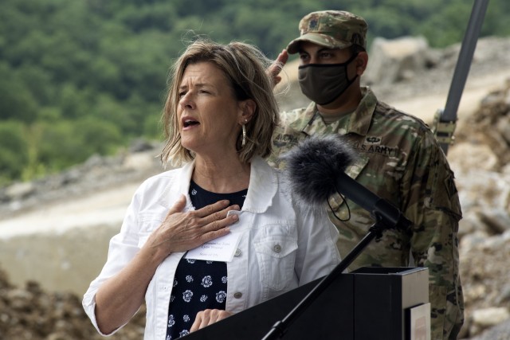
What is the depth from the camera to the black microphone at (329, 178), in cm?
498.1
